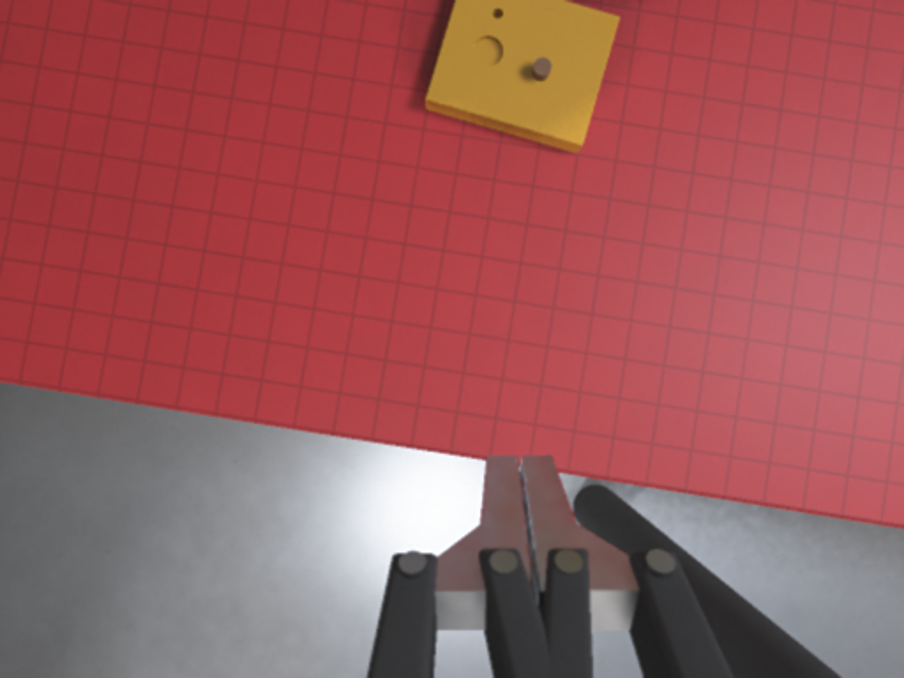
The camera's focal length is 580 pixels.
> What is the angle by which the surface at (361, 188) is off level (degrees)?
0
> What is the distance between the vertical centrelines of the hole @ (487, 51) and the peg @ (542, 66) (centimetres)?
3
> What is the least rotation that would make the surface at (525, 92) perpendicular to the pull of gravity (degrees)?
0
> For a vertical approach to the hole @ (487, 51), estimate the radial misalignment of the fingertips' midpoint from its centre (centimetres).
18
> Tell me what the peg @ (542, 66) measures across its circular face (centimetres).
1
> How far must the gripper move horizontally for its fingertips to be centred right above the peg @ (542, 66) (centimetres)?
17
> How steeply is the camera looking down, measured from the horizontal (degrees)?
88
